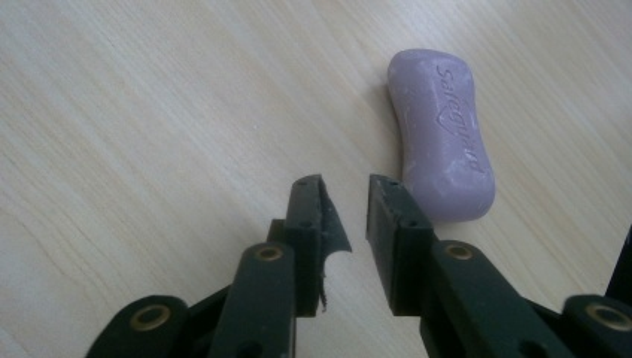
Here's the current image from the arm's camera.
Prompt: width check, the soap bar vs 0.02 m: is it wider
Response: Yes

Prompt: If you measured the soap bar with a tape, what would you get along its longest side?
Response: Best guess, 0.088 m.

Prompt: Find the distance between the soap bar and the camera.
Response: It's roughly 0.147 m from the lens.

